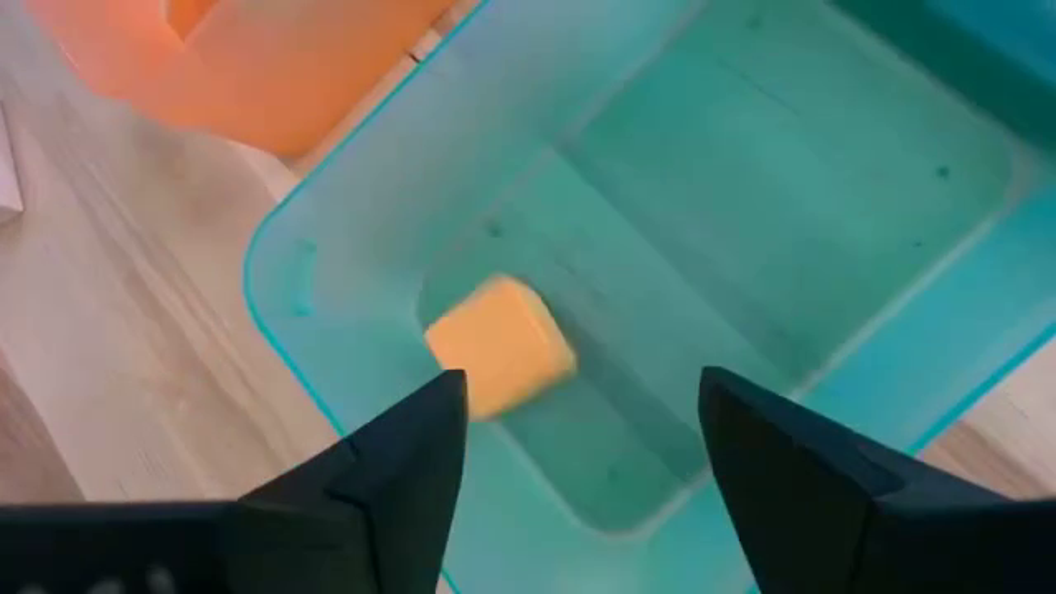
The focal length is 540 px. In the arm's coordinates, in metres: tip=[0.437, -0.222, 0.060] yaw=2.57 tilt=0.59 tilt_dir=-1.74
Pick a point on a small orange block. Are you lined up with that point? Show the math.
Small orange block: pixel (497, 339)
Where the gripper would land: (623, 391)
Error right in the picture ≈ -0.030 m
Error up in the picture ≈ 0.014 m
Picture right, in the arm's axes = (cos(yaw), sin(yaw)) = (cos(2.57), sin(2.57)) = (-0.841, 0.541)
Picture up, in the arm's axes = (-sin(yaw), cos(yaw)) = (-0.541, -0.841)
Move = error right × picture right + error up × picture up = -0.030 × (-0.841, 0.541) + 0.014 × (-0.541, -0.841) = (0.018, -0.028) m
Target = tip + move = (0.437, -0.222) + (0.018, -0.028) = (0.455, -0.250) m
Distance to move = √(0.018² + (-0.028)²) = 0.033 m
Lined up (within 0.02 m)? 0.033 ≥ 0.02, so no
